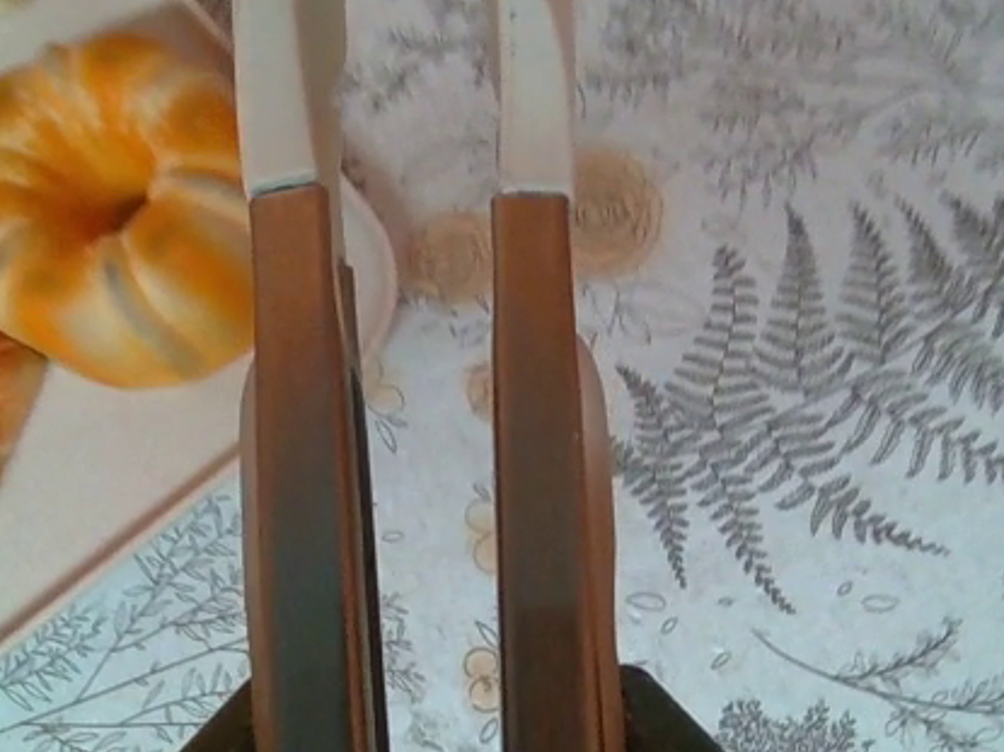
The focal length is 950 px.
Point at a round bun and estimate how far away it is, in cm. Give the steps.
Location: (107, 199)
Edges: (70, 41), (115, 387)
Apparent size = √((115 - 70)² + (387 - 41)²) = 349 px
Actual size ≈ 8.8 cm
Depth = focal length × actual size / apparent size = 950 × 8.8 / 349 = 24.0 cm
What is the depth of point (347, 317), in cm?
8.7
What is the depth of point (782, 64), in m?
0.272
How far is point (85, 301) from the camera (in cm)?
22.2
